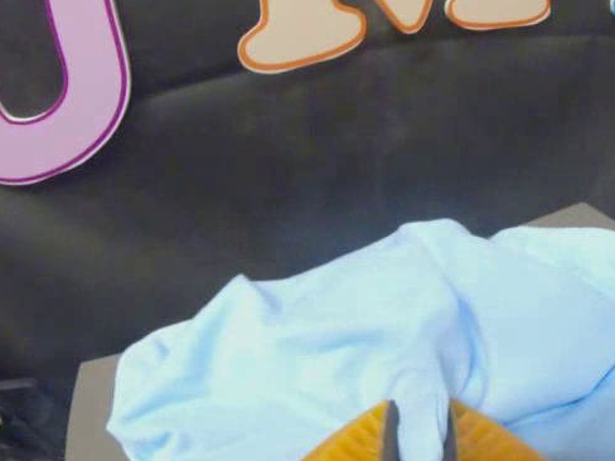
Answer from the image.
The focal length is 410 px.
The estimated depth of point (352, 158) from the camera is 436 mm.
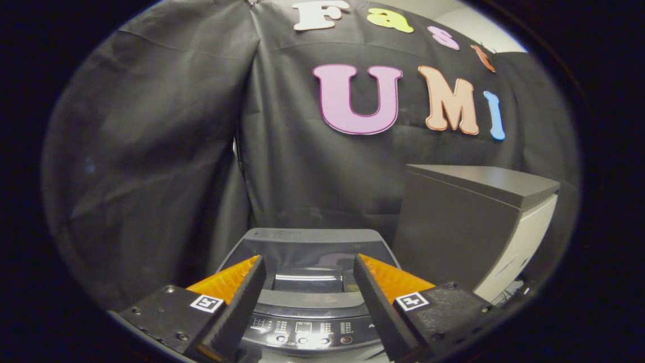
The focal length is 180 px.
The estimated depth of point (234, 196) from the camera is 478 mm.
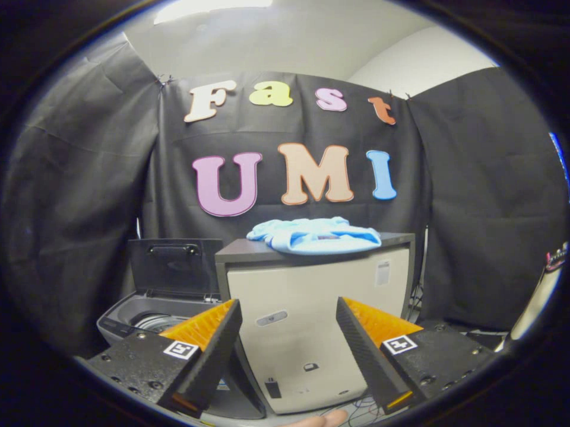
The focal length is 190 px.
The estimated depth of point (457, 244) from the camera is 767 mm.
